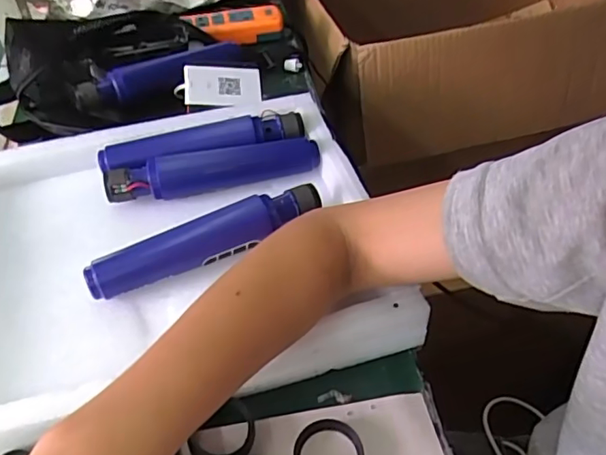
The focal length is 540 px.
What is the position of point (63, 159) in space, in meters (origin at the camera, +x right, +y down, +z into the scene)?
(-0.228, -0.065, 0.517)

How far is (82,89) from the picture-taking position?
56.5 centimetres

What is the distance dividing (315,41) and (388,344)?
527 millimetres

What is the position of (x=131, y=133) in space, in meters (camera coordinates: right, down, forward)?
(-0.165, -0.091, 0.521)

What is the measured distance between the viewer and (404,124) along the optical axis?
2.511 ft

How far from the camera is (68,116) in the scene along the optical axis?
0.58 meters

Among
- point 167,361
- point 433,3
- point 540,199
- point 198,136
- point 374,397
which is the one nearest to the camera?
point 167,361

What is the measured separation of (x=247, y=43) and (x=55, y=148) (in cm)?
31.2

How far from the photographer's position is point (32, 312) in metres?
0.42

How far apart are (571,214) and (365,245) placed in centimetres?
12.2

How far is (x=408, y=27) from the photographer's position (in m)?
1.11

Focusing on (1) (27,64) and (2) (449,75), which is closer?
(1) (27,64)

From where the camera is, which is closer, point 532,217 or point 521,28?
point 532,217

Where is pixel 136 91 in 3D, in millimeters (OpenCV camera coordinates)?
(-181, -148, 589)

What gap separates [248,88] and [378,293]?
296 mm

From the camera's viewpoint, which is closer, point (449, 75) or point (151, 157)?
point (151, 157)

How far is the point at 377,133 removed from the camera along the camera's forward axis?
2.489ft

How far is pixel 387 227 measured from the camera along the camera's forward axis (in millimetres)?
354

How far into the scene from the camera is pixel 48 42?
1.963 feet

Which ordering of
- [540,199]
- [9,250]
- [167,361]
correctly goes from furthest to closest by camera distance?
[9,250] → [540,199] → [167,361]

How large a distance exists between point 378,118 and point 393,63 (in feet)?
0.24

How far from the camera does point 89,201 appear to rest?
493 mm

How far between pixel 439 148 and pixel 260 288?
575mm
